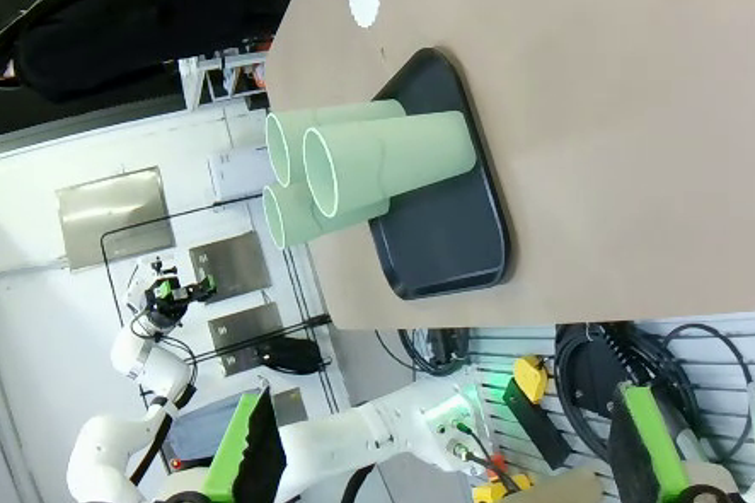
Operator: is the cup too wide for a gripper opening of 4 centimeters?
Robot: yep
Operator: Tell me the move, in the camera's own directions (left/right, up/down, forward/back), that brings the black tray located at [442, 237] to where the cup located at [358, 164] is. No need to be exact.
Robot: left: 8 centimeters, up: 7 centimeters and back: 19 centimeters
